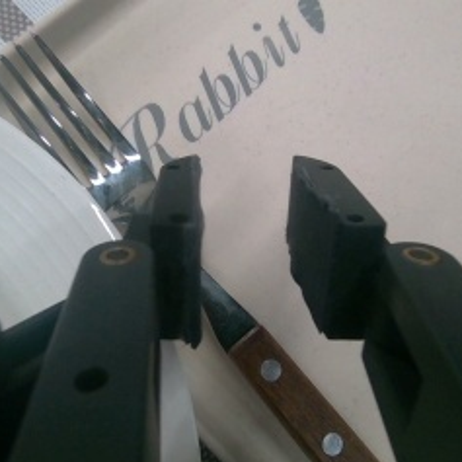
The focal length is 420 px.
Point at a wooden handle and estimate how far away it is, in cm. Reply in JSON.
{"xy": [322, 433], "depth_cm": 11.8}
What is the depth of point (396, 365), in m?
0.072
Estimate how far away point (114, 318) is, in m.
0.062
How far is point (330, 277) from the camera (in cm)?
8.1
